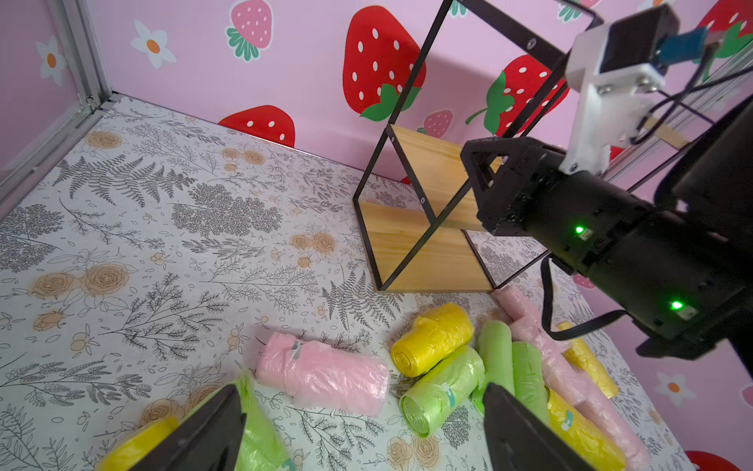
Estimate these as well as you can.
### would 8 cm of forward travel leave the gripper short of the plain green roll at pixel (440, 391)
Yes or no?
yes

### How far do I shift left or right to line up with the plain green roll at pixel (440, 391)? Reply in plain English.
To line the gripper up with the plain green roll at pixel (440, 391), it needs to move 9.3 cm to the right.

